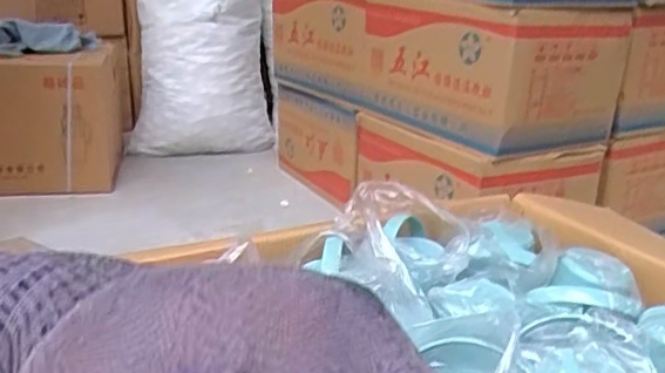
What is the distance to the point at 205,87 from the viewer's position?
2.74m

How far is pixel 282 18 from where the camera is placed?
7.422 ft

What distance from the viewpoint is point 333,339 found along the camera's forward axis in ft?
0.44

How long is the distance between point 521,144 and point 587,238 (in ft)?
2.21

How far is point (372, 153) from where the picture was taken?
2.03 m

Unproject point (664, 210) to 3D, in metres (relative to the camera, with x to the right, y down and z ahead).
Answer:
(0.994, 0.072, 2.055)

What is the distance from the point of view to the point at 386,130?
1.94 m

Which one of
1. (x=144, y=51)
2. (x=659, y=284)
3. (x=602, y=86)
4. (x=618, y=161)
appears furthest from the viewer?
(x=144, y=51)

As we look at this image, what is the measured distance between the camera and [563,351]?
0.77 m

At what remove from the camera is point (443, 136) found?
5.723 ft

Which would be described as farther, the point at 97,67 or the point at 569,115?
the point at 97,67

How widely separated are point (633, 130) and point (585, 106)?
30.1 cm

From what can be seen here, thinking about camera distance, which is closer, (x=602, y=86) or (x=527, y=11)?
(x=527, y=11)

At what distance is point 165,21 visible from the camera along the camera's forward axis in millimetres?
2596

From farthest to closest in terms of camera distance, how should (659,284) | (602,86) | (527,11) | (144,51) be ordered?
1. (144,51)
2. (602,86)
3. (527,11)
4. (659,284)

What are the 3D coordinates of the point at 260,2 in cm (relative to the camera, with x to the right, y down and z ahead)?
(-27.3, -70.0, 262.9)

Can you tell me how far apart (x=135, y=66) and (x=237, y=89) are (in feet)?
1.37

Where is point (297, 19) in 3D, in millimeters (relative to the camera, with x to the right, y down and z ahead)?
(-113, -538, 2219)

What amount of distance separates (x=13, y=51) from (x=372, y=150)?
117.6 cm

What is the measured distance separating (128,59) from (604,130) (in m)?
1.82

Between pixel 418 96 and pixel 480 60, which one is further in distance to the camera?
pixel 418 96

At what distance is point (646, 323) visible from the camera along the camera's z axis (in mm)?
828

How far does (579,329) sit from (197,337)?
0.77m
